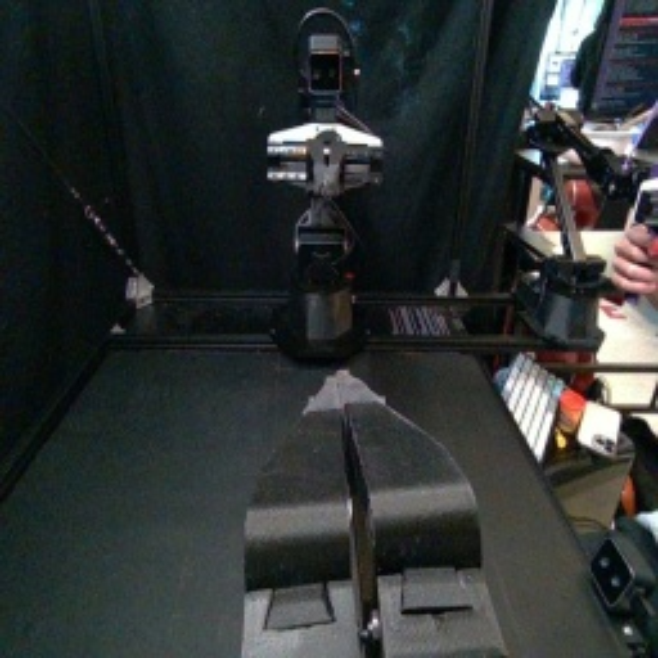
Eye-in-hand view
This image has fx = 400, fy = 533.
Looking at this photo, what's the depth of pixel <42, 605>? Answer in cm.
Estimated at 40.8 cm.

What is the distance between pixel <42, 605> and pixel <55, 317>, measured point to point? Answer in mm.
Estimated: 391 mm.

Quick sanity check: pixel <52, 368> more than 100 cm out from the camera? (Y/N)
N

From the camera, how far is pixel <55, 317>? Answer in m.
About 0.675 m from the camera.

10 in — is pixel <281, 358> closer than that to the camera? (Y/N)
N

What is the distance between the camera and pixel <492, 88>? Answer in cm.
It's about 89.8 cm away.

